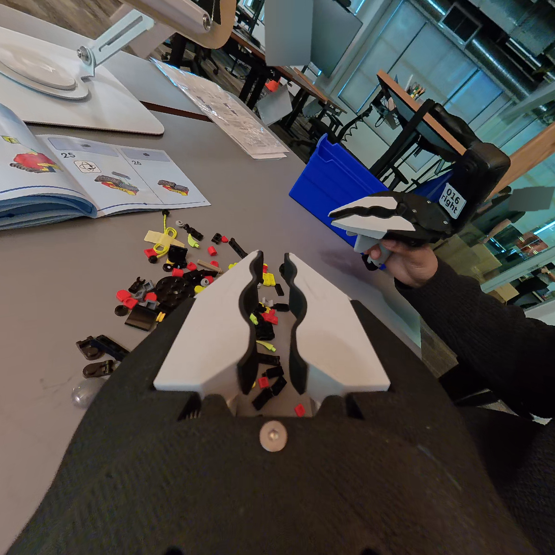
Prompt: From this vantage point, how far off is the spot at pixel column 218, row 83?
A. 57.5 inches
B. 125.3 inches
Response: B.

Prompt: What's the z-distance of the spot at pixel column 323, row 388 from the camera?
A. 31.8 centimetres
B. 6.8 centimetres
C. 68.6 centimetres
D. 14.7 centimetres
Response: B.

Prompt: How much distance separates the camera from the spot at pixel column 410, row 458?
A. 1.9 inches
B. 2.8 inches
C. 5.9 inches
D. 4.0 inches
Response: A.

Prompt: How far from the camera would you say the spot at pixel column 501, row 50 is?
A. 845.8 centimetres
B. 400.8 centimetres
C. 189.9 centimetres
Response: B.

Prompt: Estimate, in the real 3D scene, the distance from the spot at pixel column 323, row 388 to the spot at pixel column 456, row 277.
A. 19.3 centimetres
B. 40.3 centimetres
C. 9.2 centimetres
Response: B.

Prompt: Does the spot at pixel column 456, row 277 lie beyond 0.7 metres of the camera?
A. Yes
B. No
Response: B.

